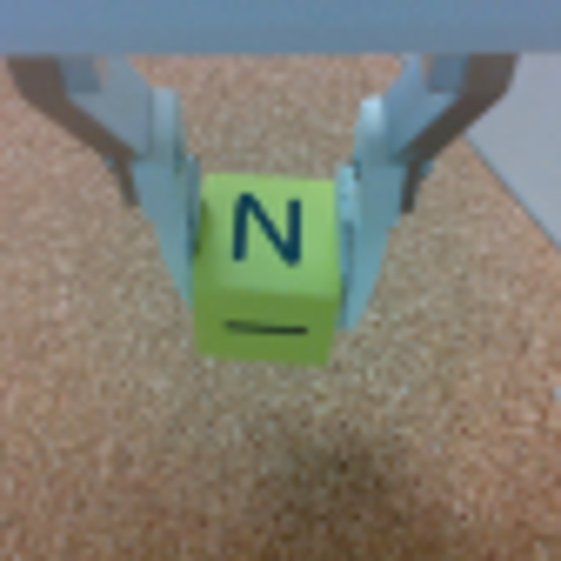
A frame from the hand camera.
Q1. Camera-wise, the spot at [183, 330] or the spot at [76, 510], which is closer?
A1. Pretty sure it's the spot at [76, 510].

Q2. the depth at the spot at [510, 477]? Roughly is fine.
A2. 0.23 meters.

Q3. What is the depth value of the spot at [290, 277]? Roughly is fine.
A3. About 0.17 meters.

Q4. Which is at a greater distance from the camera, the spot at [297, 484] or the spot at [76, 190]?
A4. The spot at [76, 190] sits farther back.

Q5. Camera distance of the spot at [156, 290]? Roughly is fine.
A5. Looks like 0.28 meters.

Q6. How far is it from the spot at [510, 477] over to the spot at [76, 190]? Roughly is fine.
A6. About 0.22 meters.

